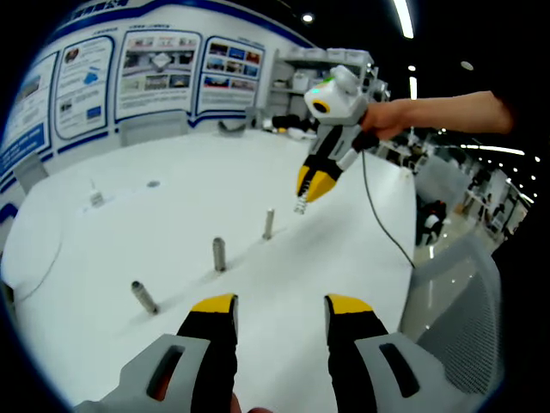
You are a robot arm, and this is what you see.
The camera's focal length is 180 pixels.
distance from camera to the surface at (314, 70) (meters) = 2.4
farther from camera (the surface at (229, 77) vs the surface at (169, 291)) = surface at (229, 77)
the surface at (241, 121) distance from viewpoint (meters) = 2.4
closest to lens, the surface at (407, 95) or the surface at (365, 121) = surface at (365, 121)
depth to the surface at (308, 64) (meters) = 2.1
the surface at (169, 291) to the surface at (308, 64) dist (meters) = 3.1
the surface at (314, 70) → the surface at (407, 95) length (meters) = 3.0
